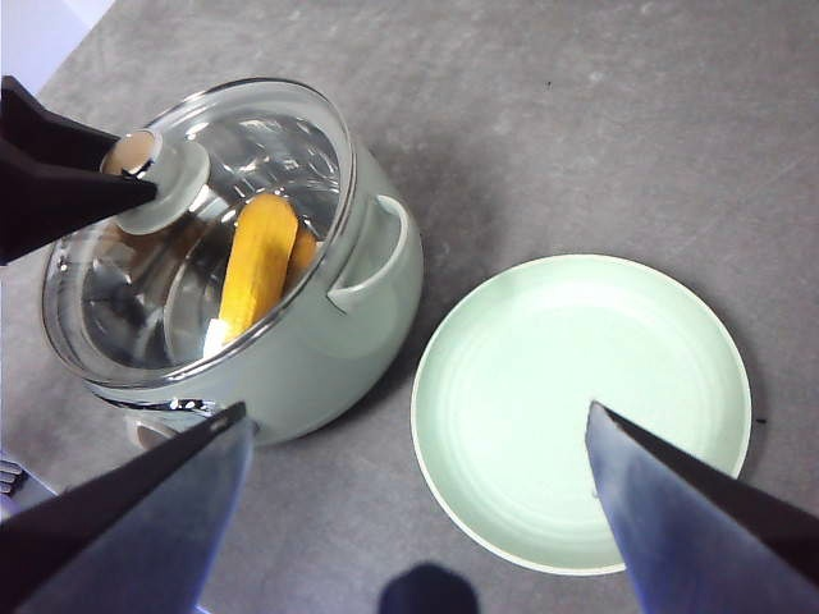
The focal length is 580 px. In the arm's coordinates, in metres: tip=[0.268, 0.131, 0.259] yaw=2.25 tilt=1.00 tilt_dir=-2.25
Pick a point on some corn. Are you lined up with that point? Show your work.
Corn: pixel (255, 264)
Going straight down, the gripper lands at: (550, 585)
Gap right in the image: about -0.172 m
Gap up in the image: about 0.201 m
Image right, in the arm's axes = (cos(yaw), sin(yaw)) = (cos(2.25), sin(2.25)) = (-0.628, 0.778)
Image up, in the arm's axes = (-sin(yaw), cos(yaw)) = (-0.778, -0.628)
Move = gap right * image right + gap up * image up = -0.172 * (-0.628, 0.778) + 0.201 * (-0.778, -0.628) = (-0.048, -0.260) m
Goal = tip + move = (0.268, 0.131) + (-0.048, -0.260) = (0.220, -0.129) m
Distance to move = sqrt((-0.048)^2 + (-0.260)^2) = 0.264 m
Lined up (within 0.02 m)? 0.264 >= 0.02, so no
